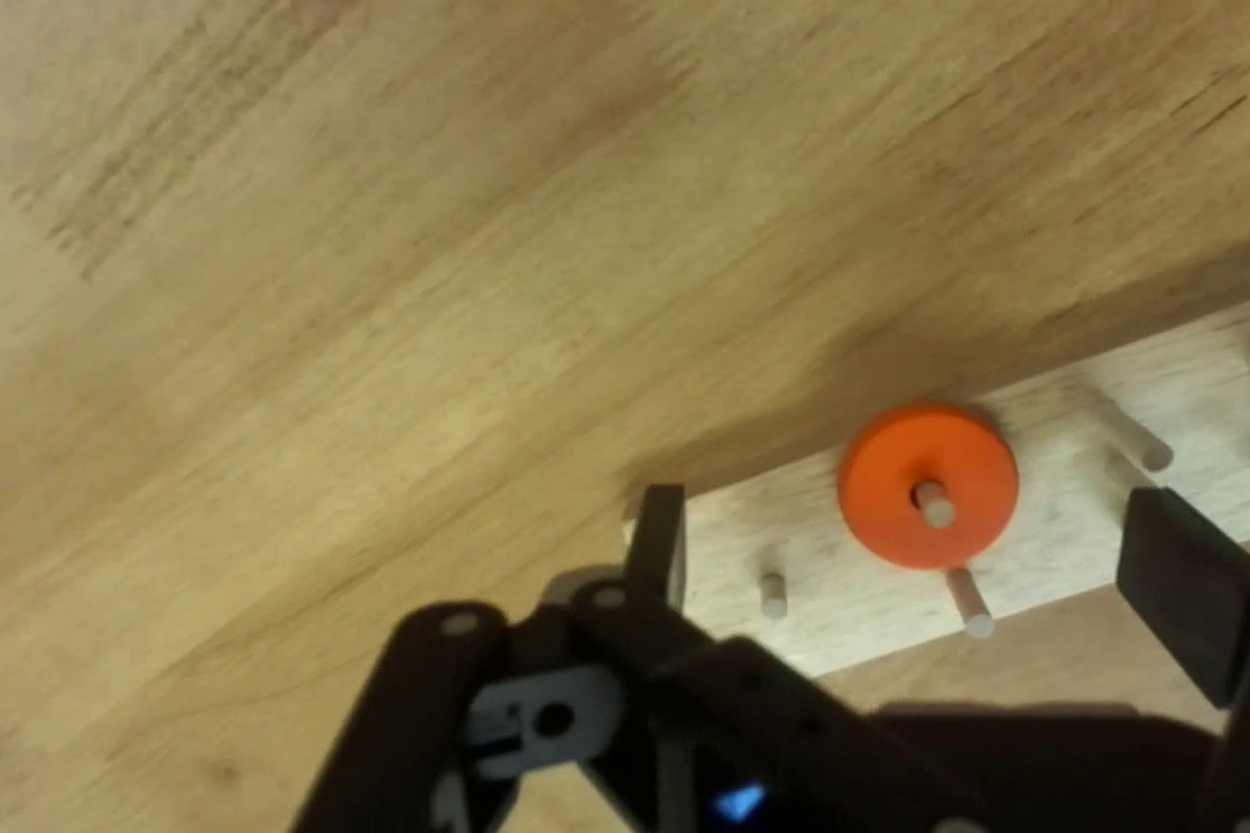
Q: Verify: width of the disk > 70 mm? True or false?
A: false
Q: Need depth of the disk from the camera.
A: about 187 mm
